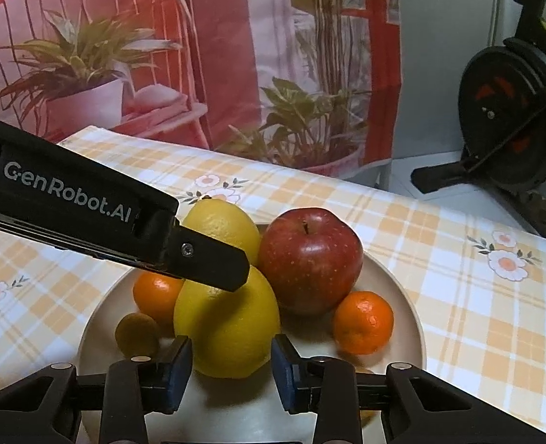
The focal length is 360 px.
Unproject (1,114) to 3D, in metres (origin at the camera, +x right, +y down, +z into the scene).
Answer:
(-0.462, -0.203, 0.486)

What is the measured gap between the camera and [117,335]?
0.196m

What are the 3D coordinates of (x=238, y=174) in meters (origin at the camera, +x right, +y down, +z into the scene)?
(-0.036, -0.050, 0.381)

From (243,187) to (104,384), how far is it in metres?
0.288

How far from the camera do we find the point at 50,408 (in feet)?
0.187

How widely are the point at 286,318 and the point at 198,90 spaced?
0.554 meters

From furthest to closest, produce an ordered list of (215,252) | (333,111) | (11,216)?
(333,111)
(215,252)
(11,216)

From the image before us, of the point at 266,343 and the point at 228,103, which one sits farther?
the point at 228,103

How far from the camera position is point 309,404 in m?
0.093

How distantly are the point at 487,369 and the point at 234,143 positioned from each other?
0.658m

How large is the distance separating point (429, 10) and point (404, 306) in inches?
48.34

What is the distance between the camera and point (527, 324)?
8.07 inches

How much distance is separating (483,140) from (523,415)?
1173 millimetres

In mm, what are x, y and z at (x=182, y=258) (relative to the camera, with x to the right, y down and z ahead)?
(-31, 13, 124)

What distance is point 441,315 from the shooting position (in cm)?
22.1

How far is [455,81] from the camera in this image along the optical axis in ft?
3.936

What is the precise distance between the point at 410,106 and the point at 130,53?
3.318ft

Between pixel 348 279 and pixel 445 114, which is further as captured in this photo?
pixel 445 114

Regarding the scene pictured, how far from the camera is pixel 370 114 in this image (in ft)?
2.804

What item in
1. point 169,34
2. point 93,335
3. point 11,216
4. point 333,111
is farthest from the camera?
point 333,111

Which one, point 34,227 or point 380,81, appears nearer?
point 34,227

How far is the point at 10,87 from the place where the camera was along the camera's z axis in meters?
0.471

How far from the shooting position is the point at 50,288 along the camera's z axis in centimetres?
25.9
